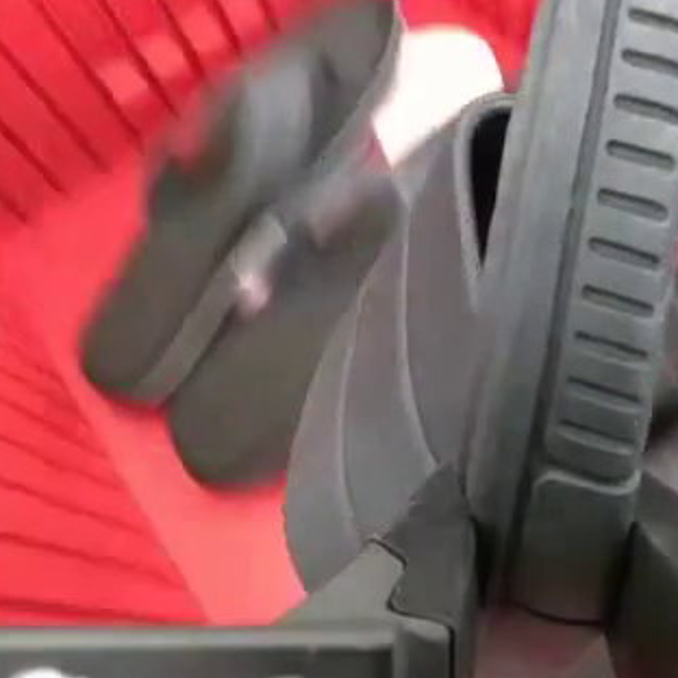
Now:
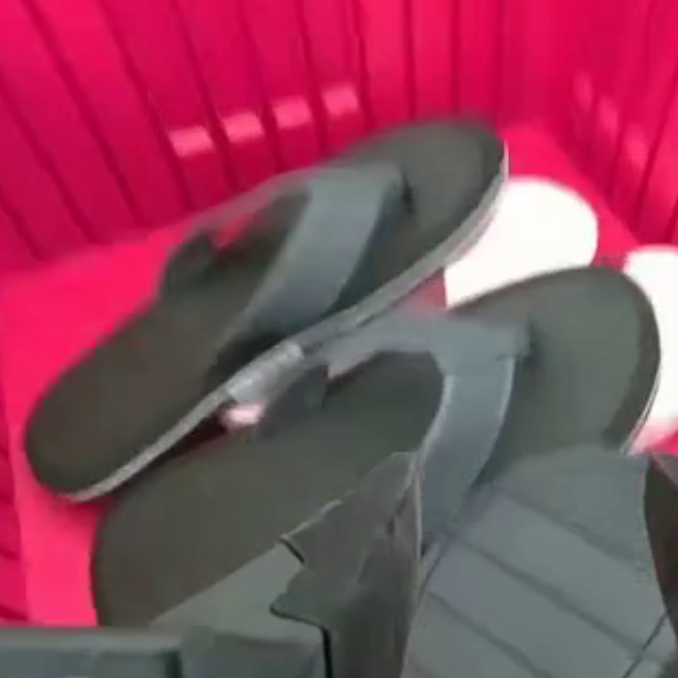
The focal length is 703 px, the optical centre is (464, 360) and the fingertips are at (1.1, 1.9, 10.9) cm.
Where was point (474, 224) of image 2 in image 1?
[388, 78]
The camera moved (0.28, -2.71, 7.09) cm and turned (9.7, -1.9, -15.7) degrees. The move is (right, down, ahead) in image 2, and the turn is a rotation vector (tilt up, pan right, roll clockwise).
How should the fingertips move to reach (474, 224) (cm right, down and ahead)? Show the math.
In image 1: (388, 78)
Lens distortion: small, but the parallax is too slight for a reliable depth
Depth ≈ 33.6 cm
Right of the camera = (x - centre x) * depth / focal length = (474 - 464) * 33.6 / 703 = 0.5 cm
Down from the camera = (y - centre y) * depth / focal length = (224 - 360) * 33.6 / 703 = -6.5 cm
From the fingertips = (right, down, depth) - fingertips = (0.5, -6.5, 33.6) - (1.1, 1.9, 10.9) = (-0.6, -8.4, 22.7) cm
Is that point where the fingertips would close? no
